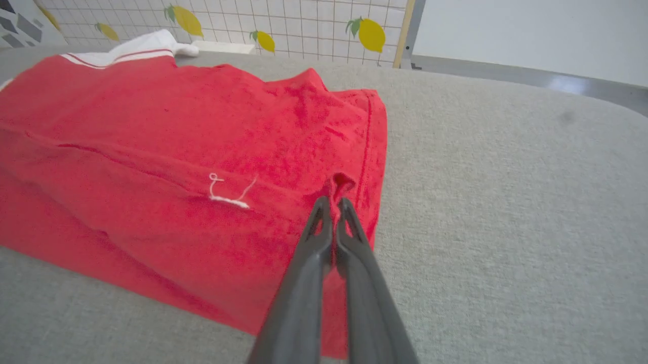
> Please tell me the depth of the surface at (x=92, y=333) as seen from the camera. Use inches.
5.4in
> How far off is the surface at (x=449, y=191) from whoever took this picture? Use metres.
0.196m
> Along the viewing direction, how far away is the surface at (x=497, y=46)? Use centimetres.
85.0cm
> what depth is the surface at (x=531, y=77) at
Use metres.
0.913m
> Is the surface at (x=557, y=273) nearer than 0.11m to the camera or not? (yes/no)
no
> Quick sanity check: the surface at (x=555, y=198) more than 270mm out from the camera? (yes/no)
no
